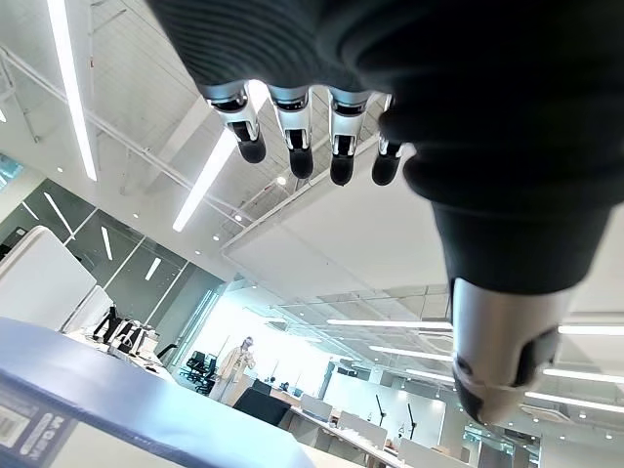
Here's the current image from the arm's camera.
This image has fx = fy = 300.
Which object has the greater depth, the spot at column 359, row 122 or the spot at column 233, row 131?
spot at column 233, row 131
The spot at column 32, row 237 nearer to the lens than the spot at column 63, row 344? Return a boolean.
False
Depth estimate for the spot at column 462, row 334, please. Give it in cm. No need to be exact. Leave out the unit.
6
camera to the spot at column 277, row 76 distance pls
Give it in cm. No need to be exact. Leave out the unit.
7
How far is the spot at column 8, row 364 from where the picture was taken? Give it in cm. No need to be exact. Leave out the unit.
15
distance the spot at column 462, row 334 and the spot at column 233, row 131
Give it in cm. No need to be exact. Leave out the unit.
14
